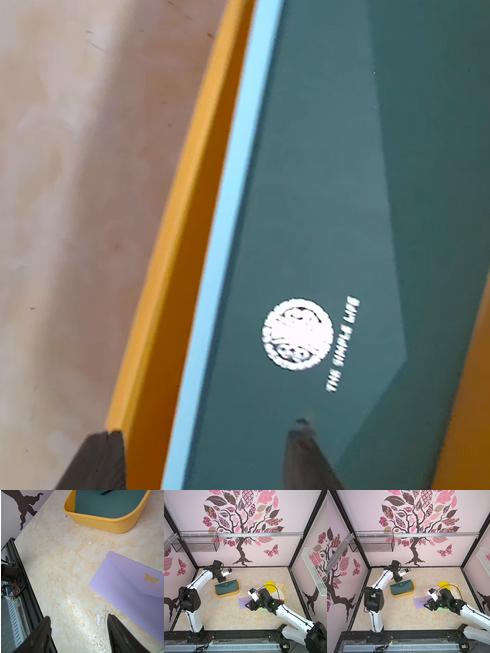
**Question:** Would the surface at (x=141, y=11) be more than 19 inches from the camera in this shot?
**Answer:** No.

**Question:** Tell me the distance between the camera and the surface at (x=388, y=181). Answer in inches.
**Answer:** Around 6.4 inches.

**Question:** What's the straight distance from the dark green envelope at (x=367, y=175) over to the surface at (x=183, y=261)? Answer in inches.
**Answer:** Around 2.4 inches.

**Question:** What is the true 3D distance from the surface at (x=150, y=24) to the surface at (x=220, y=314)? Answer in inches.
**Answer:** Around 5.2 inches.

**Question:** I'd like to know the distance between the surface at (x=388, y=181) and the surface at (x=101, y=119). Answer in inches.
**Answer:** Around 5.3 inches.

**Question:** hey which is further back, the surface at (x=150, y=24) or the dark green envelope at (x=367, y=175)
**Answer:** The surface at (x=150, y=24).

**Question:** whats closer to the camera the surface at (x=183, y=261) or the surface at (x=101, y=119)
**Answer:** The surface at (x=183, y=261).

